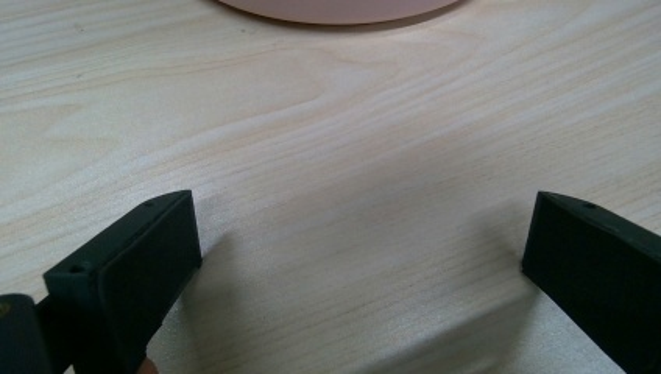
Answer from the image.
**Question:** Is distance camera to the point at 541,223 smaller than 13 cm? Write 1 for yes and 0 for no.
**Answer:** 1

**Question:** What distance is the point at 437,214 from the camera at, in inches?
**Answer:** It's 4.1 in away.

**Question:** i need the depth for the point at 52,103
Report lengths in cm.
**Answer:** Roughly 11.9 cm.

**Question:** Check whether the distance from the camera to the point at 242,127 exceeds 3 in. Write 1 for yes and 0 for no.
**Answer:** 1

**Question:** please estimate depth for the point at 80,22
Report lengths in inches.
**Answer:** I'd say 5.4 in.

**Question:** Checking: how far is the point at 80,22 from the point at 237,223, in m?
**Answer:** Approximately 0.113 m.

